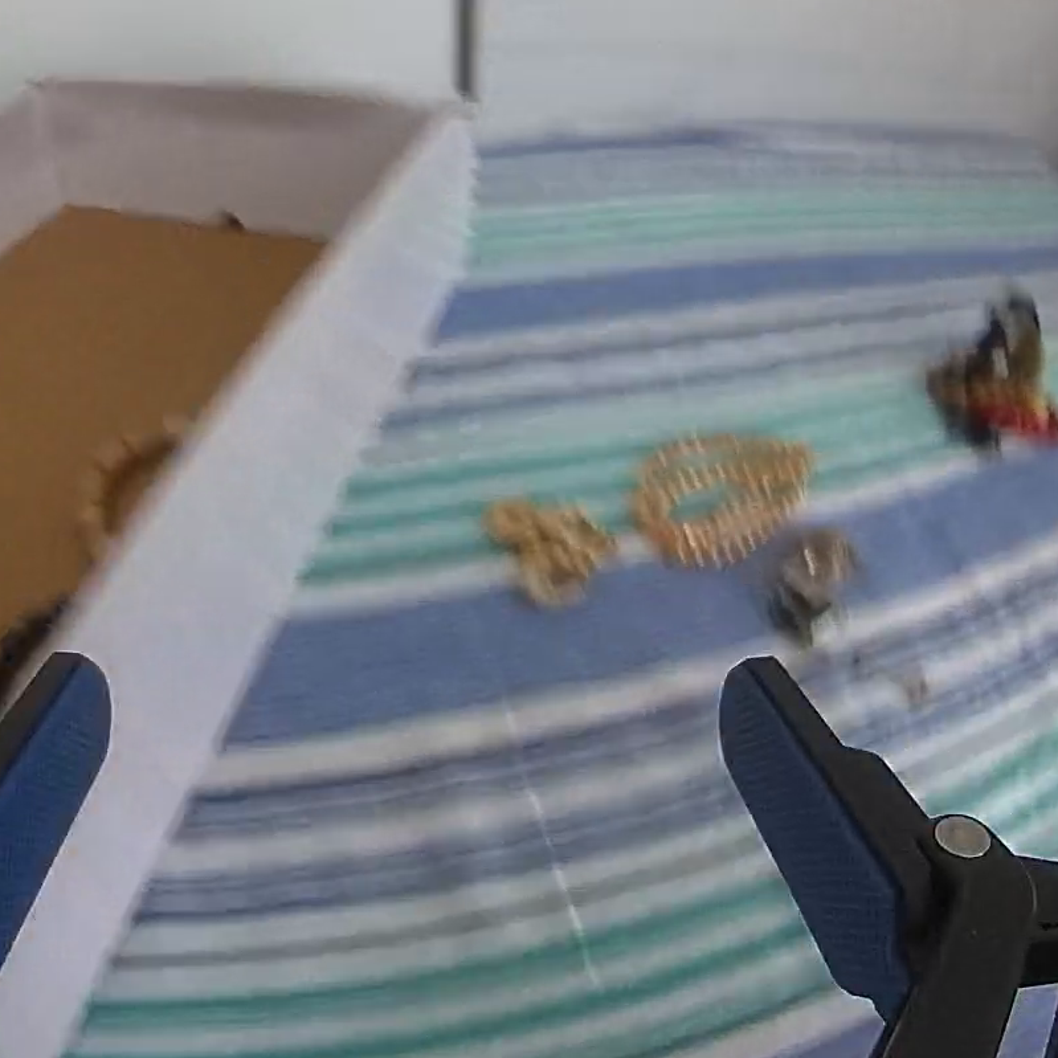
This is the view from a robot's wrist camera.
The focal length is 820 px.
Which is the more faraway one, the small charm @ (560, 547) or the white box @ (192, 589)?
The small charm
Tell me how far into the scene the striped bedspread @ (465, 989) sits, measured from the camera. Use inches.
~8.3 inches
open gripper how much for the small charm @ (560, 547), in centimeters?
~4.9 centimeters
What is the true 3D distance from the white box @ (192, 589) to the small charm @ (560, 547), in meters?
~0.153 meters
